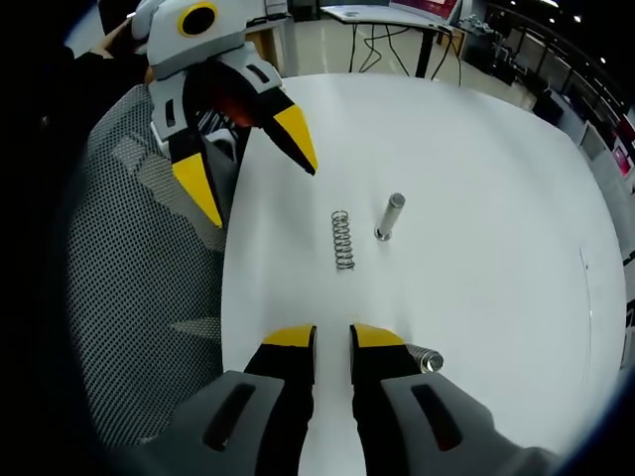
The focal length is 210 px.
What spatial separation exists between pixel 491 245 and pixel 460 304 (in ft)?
0.274

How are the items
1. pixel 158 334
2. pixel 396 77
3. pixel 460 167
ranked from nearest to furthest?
pixel 158 334, pixel 460 167, pixel 396 77

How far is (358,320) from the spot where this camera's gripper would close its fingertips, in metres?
0.045

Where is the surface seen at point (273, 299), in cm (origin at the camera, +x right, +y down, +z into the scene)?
(-4.6, 5.7, 17.4)

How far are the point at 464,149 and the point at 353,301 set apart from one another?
27.4 centimetres

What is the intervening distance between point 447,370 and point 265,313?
0.173m

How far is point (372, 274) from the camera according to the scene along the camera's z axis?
0.590 feet

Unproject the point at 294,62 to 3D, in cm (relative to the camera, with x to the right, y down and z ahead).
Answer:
(-36.7, -201.1, 182.5)

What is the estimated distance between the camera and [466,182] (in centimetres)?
21.9

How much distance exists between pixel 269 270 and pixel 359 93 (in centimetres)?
33.0

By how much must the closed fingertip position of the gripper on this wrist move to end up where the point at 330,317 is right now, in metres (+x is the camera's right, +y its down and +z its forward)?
(0.000, 0.007, 0.040)

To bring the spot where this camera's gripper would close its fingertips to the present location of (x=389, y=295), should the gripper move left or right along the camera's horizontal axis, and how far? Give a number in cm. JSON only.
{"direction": "right", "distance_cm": 5.1}

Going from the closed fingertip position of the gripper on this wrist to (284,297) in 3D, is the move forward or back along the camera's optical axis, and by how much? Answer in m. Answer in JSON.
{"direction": "forward", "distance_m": 0.049}

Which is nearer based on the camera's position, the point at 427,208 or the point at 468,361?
the point at 468,361

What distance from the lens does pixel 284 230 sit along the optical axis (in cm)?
20.3

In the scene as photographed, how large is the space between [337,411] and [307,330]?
10.1cm

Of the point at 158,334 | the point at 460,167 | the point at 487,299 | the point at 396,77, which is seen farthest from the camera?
the point at 396,77

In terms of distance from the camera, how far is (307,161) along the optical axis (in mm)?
129

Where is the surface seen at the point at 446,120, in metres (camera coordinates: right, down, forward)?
(0.208, -0.197, 0.278)

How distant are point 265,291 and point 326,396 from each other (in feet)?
0.353

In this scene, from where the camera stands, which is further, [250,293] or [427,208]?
[427,208]

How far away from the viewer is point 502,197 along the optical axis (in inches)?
8.23

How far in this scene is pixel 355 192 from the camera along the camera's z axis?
21.7 cm

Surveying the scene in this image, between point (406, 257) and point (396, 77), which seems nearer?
point (406, 257)

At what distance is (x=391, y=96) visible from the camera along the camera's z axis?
30.7 centimetres

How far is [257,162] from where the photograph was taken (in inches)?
9.71

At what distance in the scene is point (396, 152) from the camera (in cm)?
24.2
